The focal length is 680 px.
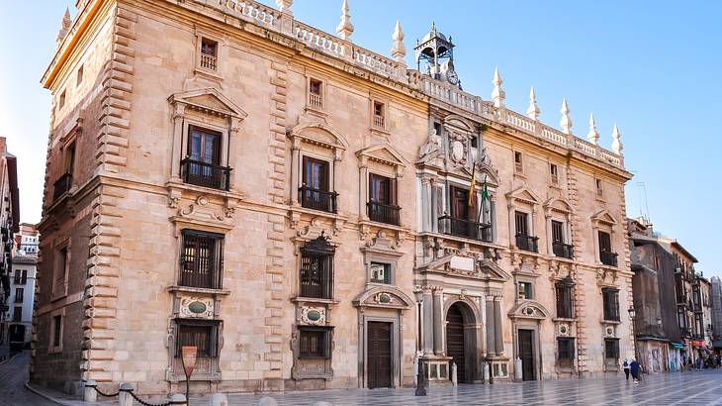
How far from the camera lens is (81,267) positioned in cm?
1916

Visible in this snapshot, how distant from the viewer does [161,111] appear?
19.8 m

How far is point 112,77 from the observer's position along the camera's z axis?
18906mm

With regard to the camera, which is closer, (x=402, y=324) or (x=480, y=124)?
(x=402, y=324)

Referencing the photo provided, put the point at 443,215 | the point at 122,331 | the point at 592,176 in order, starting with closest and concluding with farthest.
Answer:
the point at 122,331 < the point at 443,215 < the point at 592,176

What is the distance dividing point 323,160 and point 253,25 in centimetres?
505

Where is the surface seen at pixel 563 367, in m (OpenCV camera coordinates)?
(9.37, 7.63, 31.64)

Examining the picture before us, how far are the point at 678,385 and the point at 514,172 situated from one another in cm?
1111

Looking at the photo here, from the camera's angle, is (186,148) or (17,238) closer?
(186,148)

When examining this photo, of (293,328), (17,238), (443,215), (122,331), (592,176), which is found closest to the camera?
(122,331)

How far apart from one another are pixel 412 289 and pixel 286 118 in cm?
805

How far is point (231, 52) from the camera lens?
2170 centimetres

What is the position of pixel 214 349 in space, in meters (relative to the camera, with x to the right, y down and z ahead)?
(-4.18, 4.15, 19.45)

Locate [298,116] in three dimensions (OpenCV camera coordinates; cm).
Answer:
(-212, -293, 2309)

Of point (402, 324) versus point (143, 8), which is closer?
point (143, 8)

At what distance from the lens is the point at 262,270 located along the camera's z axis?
68.7 ft

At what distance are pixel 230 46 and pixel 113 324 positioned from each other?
9.33m

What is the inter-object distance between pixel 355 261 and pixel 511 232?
372 inches

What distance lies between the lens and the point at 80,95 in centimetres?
2225

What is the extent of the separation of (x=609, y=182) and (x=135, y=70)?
27.2 m

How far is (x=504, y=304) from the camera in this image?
29109 mm

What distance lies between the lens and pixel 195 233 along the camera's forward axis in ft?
64.4

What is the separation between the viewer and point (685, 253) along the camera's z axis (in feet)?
214
